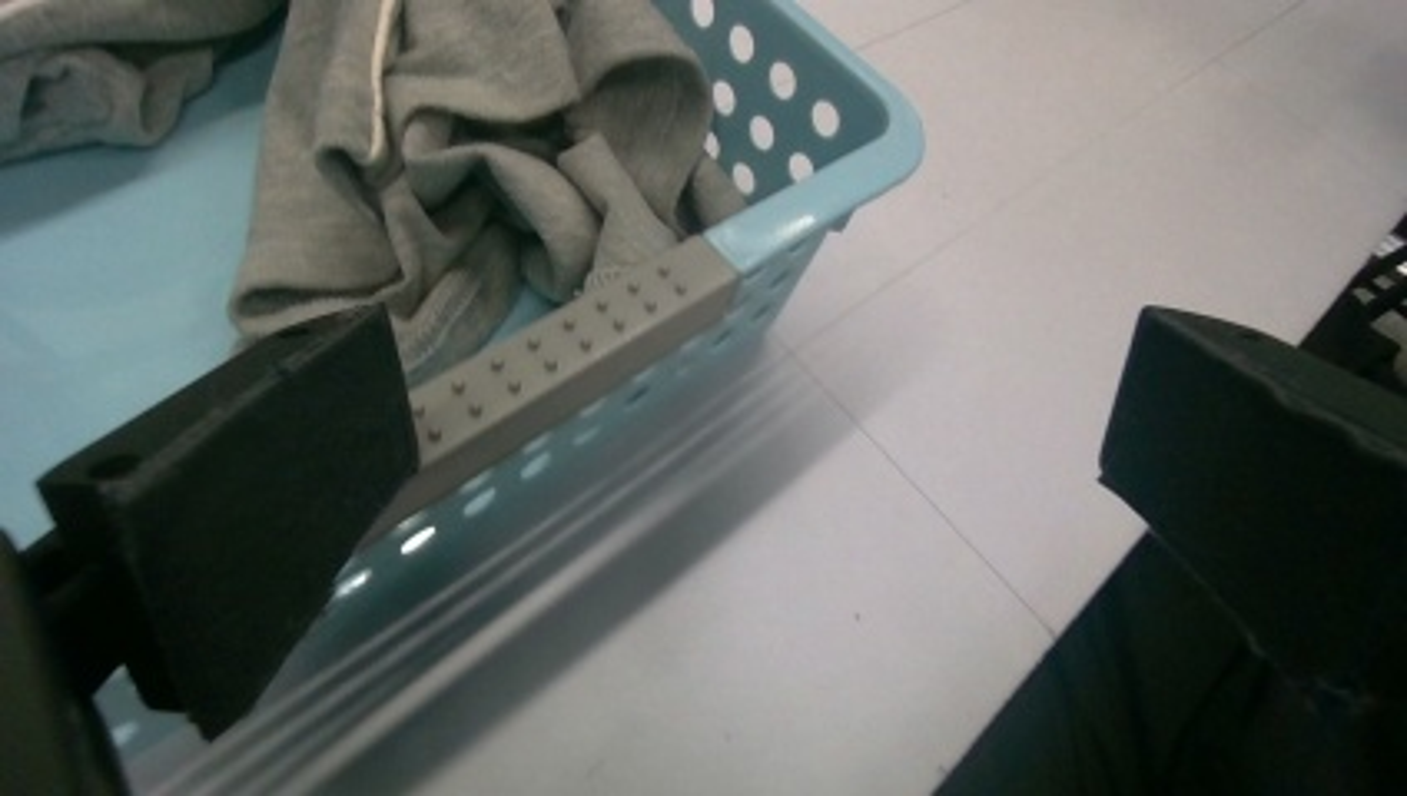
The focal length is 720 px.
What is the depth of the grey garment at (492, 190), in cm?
19.6
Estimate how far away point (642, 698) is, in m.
0.163
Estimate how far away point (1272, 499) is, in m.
0.068
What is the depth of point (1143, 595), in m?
0.220
